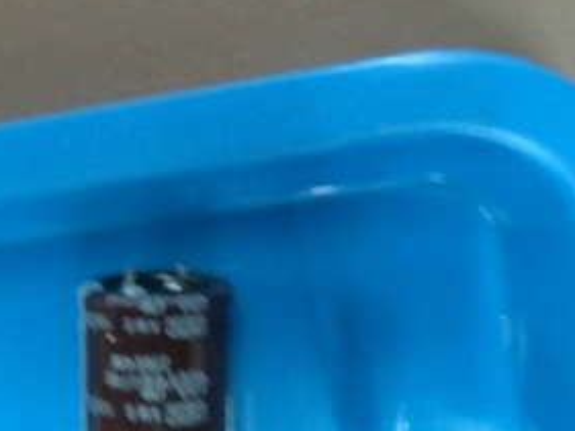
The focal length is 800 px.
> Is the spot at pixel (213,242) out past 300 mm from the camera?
no
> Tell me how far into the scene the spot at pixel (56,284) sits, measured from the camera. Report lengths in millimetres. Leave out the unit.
169
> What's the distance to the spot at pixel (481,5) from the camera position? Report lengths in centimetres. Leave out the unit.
15.9
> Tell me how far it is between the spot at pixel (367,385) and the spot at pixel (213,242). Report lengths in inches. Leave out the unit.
1.7
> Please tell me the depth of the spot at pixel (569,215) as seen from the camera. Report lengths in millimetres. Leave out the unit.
135
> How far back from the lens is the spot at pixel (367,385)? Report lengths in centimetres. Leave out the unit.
16.8
